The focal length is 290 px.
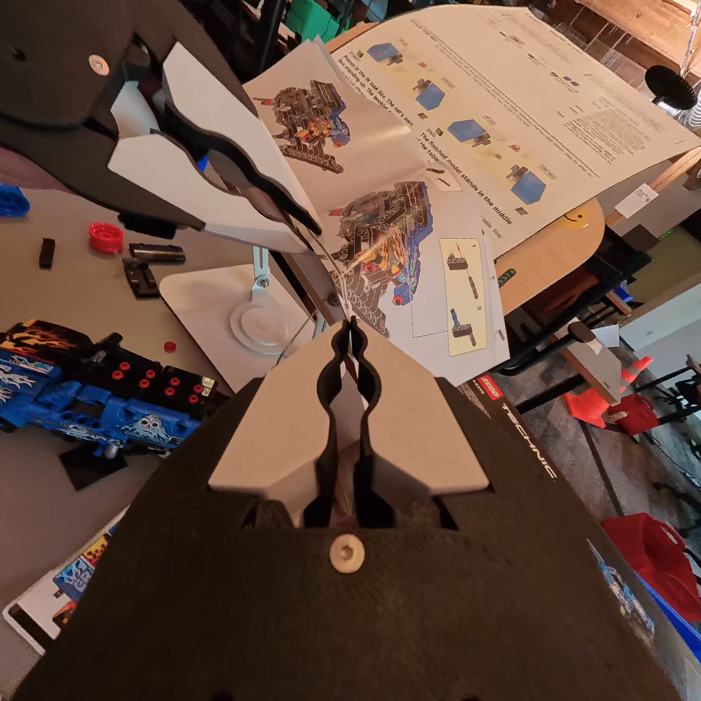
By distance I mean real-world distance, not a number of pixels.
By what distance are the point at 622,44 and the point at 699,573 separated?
6.742 metres

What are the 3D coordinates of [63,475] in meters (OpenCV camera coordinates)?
(-0.213, 0.093, 0.218)

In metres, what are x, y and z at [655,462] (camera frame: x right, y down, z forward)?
(3.199, 1.175, 3.088)

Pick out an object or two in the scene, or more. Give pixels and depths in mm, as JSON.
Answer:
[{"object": "large printed task sheet", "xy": [531, 95], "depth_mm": 282}, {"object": "blue hub", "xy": [11, 201], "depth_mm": 301}, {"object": "red wheel hub", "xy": [105, 237], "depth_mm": 335}]

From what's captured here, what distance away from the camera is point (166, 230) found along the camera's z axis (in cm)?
15.2

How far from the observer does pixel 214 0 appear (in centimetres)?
191.0

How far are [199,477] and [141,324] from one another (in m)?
0.319

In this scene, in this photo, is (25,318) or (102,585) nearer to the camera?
(102,585)

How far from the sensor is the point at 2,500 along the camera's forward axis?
0.196 metres

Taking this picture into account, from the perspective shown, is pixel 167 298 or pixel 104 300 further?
pixel 167 298

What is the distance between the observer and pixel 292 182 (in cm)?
16.6

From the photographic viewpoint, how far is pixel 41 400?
0.604 ft

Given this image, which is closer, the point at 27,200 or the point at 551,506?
the point at 551,506

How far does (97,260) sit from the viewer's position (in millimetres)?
331

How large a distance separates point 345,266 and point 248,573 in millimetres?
154

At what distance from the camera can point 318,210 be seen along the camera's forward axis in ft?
0.745

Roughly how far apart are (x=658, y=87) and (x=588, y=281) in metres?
2.377

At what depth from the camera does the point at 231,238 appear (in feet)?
0.529
